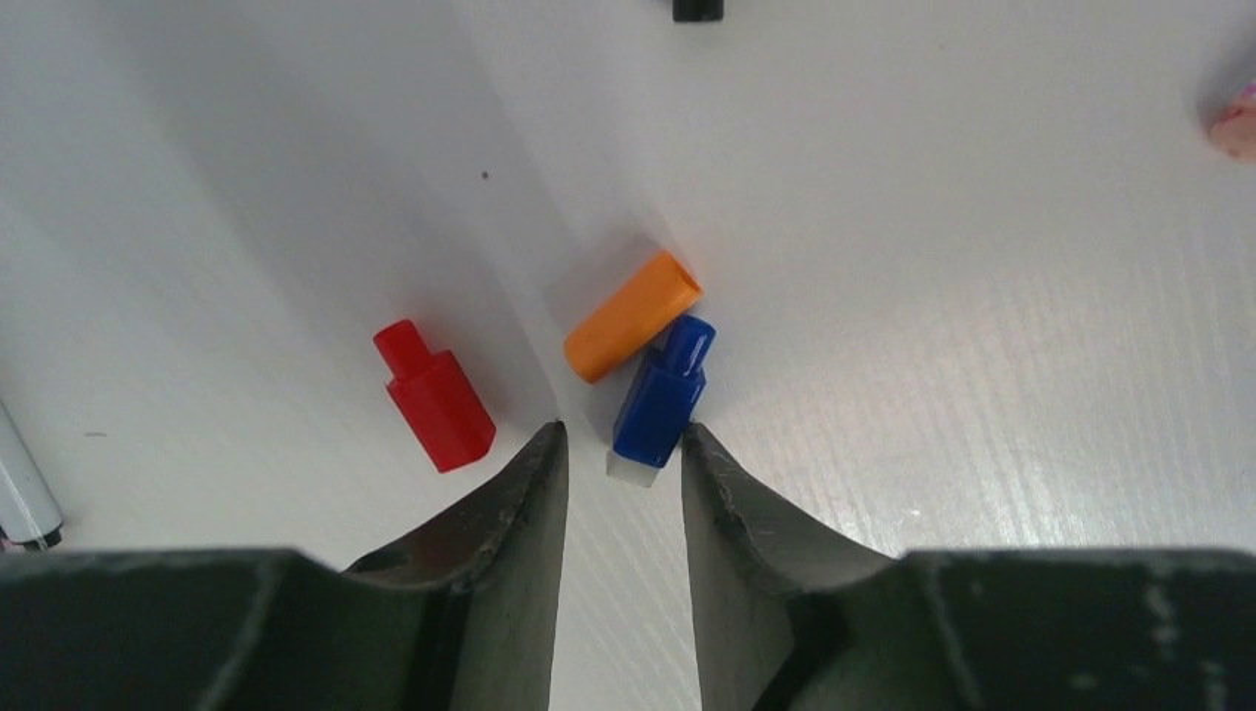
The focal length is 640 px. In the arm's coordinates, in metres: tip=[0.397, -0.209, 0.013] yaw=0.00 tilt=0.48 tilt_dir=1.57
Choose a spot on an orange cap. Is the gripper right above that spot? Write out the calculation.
Orange cap: at (661, 292)
Where the gripper would land: (624, 433)
Error right in the image ~ 0.008 m
Error up in the image ~ 0.037 m
Image right, in the arm's axes = (cos(yaw), sin(yaw)) = (cos(0.00), sin(0.00)) = (1.000, 0.000)
Image up, in the arm's axes = (-sin(yaw), cos(yaw)) = (0.000, 1.000)
Move = error right * image right + error up * image up = 0.008 * (1.000, 0.000) + 0.037 * (0.000, 1.000) = (0.008, 0.037) m
Target = tip + move = (0.397, -0.209) + (0.008, 0.037) = (0.405, -0.172) m
Length of the move = sqrt(0.008**2 + 0.037**2) = 0.038 m
Lined up (within 0.02 m)? 0.038 >= 0.02, so no
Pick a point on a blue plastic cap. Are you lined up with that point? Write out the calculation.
Blue plastic cap: at (668, 381)
Where the gripper would land: (624, 433)
Error right in the image ~ 0.009 m
Error up in the image ~ 0.018 m
Image right, in the arm's axes = (cos(yaw), sin(yaw)) = (cos(0.00), sin(0.00)) = (1.000, 0.000)
Image up, in the arm's axes = (-sin(yaw), cos(yaw)) = (0.000, 1.000)
Move = error right * image right + error up * image up = 0.009 * (1.000, 0.000) + 0.018 * (0.000, 1.000) = (0.009, 0.018) m
Target = tip + move = (0.397, -0.209) + (0.009, 0.018) = (0.406, -0.191) m
Length of the move = sqrt(0.009**2 + 0.018**2) = 0.02012 m
Lined up (within 0.02 m)? 0.02012 >= 0.02, so no
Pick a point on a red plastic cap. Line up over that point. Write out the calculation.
Red plastic cap: at (430, 388)
Where the gripper would land: (624, 433)
Error right in the image ~ -0.041 m
Error up in the image ~ 0.016 m
Image right, in the arm's axes = (cos(yaw), sin(yaw)) = (cos(0.00), sin(0.00)) = (1.000, 0.000)
Image up, in the arm's axes = (-sin(yaw), cos(yaw)) = (0.000, 1.000)
Move = error right * image right + error up * image up = -0.041 * (1.000, 0.000) + 0.016 * (0.000, 1.000) = (-0.041, 0.016) m
Target = tip + move = (0.397, -0.209) + (-0.041, 0.016) = (0.356, -0.193) m
Length of the move = sqrt((-0.041)**2 + 0.016**2) = 0.044 m
Lined up already (within 0.02 m)? 0.044 >= 0.02, so no
